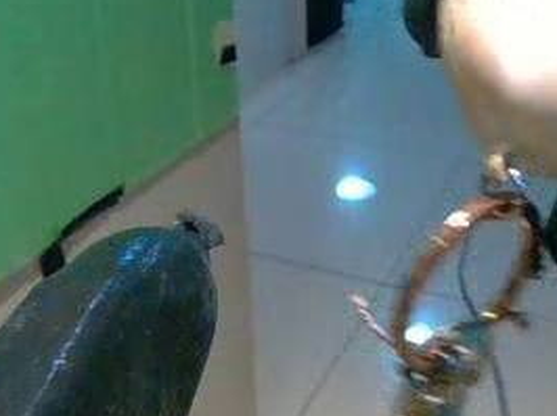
The range from the camera to point 126,218 is 0.744 meters.
The camera is separated from point 45,398 by 0.069 meters.
As the crow flies, point 49,322 to point 532,139 is 0.061 meters.
The distance between the lens and point 78,394 is 0.071 meters.
Straight-line distance, point 126,218 to point 193,377: 0.656 meters.
Relative to the camera, point 99,105 sits at a depth of 0.676 meters.
